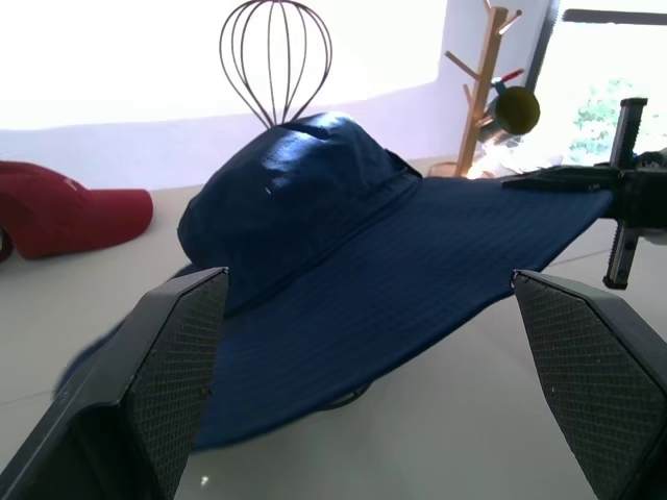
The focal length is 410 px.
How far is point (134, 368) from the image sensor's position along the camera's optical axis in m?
0.060

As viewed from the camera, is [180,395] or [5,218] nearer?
[180,395]

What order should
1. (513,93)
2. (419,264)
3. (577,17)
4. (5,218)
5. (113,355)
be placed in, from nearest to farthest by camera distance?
(113,355) → (419,264) → (5,218) → (513,93) → (577,17)

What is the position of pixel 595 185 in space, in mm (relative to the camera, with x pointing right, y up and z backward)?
(166, 42, -258)

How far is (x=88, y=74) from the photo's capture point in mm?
619

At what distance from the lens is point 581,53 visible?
109.6 centimetres

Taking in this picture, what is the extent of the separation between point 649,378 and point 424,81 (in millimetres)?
847

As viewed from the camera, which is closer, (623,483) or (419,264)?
(623,483)

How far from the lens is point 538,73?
97.8 cm

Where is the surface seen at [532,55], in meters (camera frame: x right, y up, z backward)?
(0.465, 0.464, -0.957)

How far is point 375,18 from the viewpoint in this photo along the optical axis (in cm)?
69.8

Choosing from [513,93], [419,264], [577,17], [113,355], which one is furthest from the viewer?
[577,17]

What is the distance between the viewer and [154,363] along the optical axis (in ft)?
0.210

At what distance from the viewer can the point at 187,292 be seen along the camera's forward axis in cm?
8.1

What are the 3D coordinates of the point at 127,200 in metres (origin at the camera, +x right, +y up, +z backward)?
(-0.268, 0.067, -0.529)

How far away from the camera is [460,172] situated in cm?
71.6

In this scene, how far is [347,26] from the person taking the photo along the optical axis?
68.7 cm

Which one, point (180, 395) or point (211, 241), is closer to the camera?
point (180, 395)

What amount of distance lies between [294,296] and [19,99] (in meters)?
0.639

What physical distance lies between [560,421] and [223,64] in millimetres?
696

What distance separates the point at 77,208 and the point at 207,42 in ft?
1.095

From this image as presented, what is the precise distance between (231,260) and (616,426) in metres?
0.232

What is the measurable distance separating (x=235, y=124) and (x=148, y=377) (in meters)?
0.741
